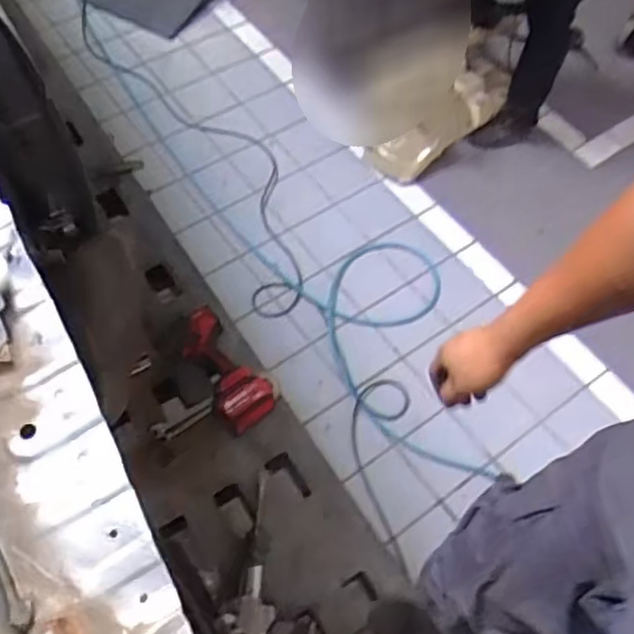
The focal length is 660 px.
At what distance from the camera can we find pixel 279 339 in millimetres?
2344

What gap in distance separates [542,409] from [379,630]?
1.20m

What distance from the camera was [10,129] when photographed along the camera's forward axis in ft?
2.55

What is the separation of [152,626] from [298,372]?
6.237ft

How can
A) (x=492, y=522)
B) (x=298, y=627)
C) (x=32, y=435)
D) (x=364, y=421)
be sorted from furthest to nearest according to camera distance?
(x=364, y=421)
(x=298, y=627)
(x=492, y=522)
(x=32, y=435)

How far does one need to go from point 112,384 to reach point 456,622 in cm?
61.9

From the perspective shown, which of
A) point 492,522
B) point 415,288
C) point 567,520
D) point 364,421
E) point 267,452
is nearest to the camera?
point 567,520

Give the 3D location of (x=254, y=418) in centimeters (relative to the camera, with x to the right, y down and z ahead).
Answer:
(-14.0, 22.7, 149.0)

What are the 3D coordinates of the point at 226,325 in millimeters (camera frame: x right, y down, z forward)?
(-220, 21, 1617)

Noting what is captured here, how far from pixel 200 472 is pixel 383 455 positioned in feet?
2.76

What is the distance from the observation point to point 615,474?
584 millimetres

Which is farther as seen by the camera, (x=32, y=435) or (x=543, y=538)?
(x=543, y=538)

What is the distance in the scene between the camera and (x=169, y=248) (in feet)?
6.02

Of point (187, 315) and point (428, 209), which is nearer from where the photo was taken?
point (187, 315)

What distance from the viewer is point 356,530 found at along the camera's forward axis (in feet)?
4.63

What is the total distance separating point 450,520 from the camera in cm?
202.3

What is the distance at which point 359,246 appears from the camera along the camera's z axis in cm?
266.7

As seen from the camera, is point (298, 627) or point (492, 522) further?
point (298, 627)

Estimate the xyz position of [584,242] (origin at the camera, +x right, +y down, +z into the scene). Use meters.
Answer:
(0.237, -0.066, 0.589)

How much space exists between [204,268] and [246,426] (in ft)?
3.74

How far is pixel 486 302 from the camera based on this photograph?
2499 millimetres

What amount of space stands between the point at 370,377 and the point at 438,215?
0.88 meters

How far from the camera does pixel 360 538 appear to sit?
1.41 metres
